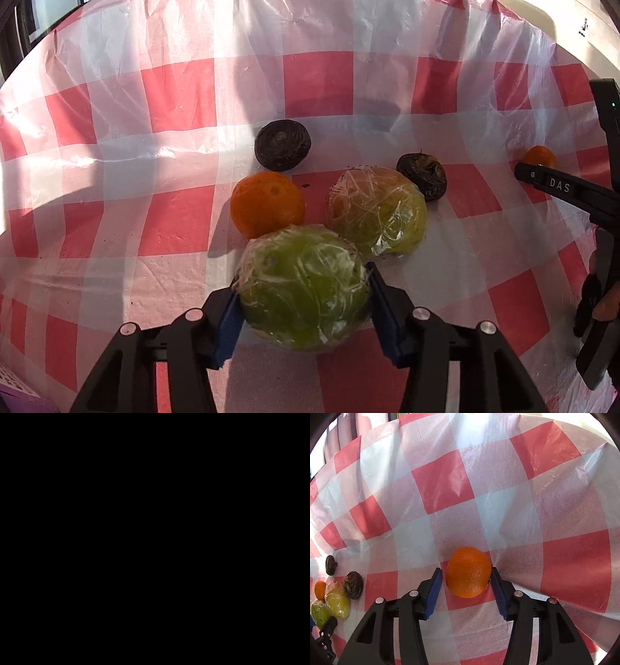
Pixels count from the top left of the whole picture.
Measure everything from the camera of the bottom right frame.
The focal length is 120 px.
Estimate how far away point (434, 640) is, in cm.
8.4
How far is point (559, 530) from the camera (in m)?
0.062
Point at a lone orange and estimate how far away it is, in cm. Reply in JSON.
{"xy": [468, 572], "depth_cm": 8.9}
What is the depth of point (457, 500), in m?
0.116
